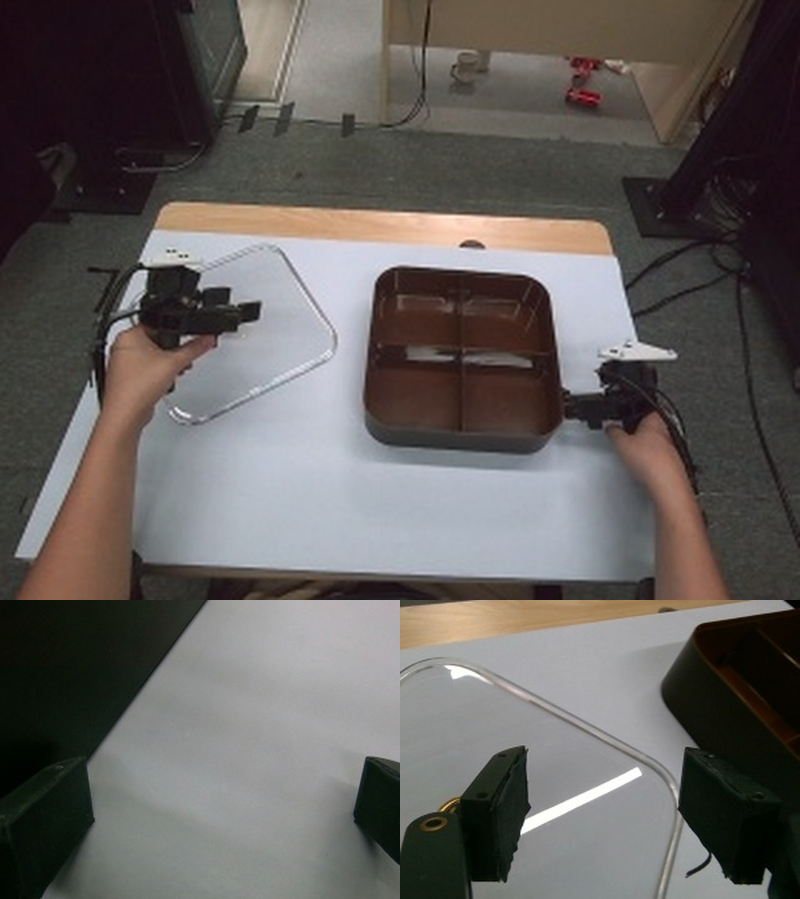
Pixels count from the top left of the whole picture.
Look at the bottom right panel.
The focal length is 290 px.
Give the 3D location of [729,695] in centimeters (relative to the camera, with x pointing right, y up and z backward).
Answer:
(10.7, 4.5, -24.7)

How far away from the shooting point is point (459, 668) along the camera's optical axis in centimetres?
25.9

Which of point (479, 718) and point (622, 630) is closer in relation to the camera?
point (479, 718)

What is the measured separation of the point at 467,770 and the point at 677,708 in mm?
206

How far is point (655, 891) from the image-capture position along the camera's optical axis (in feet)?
0.68

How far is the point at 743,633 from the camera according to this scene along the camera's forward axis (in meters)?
0.35

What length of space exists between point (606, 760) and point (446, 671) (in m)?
0.17

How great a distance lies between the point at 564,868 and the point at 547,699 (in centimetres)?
15.1

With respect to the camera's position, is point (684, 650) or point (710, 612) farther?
point (710, 612)

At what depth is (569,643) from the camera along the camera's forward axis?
1.058 feet

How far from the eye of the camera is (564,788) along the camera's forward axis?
228mm

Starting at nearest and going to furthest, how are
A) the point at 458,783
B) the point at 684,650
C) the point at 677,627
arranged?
the point at 458,783 → the point at 684,650 → the point at 677,627

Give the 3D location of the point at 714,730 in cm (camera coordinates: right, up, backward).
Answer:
(10.3, 1.7, -26.9)

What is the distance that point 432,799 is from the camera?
0.634 ft

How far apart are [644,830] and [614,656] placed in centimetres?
19.9

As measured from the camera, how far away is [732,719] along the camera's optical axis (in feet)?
0.83

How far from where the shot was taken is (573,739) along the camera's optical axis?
0.837ft
